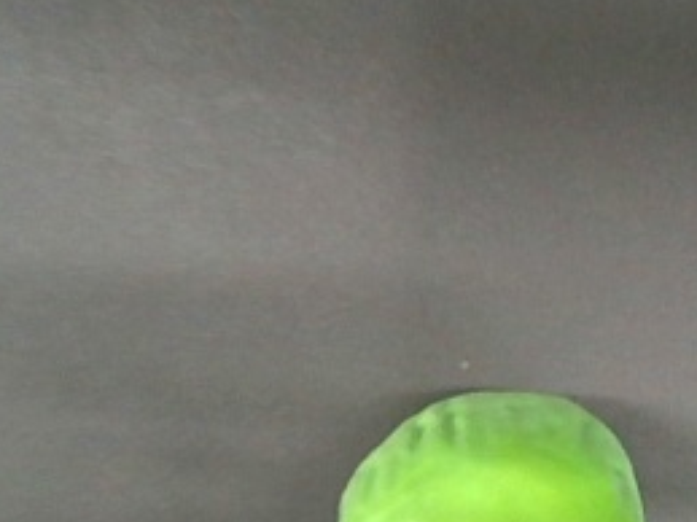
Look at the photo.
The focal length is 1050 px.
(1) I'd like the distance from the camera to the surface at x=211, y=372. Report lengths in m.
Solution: 0.25 m.
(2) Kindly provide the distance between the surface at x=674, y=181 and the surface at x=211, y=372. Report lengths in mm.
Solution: 114 mm.
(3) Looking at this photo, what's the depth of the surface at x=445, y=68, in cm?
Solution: 23 cm.
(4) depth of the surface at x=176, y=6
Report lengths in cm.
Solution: 24 cm.
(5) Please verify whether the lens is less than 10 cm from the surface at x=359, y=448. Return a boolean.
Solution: False
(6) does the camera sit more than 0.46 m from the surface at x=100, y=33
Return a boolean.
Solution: False
